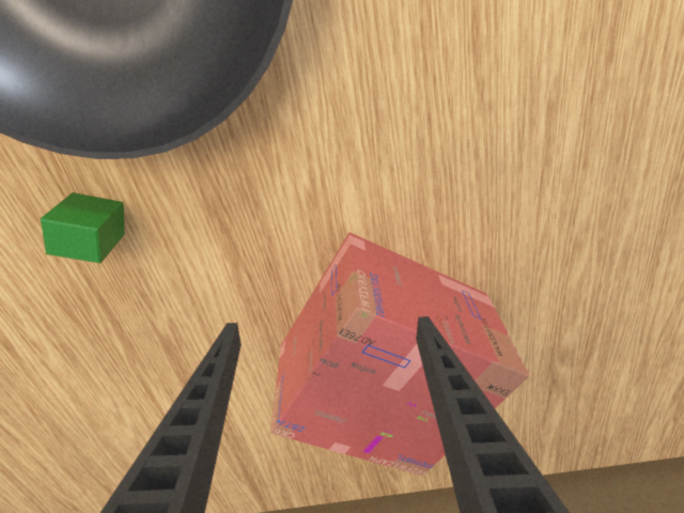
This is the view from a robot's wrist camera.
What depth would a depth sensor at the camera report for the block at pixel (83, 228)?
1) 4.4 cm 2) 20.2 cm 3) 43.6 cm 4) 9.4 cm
2
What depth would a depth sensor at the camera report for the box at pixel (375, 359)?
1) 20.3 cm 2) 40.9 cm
1
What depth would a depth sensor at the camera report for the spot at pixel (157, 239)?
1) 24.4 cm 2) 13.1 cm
1
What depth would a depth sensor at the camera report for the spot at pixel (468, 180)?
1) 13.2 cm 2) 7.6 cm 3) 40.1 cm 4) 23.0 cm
4
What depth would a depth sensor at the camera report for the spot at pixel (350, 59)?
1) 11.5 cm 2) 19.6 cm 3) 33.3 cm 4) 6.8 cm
2
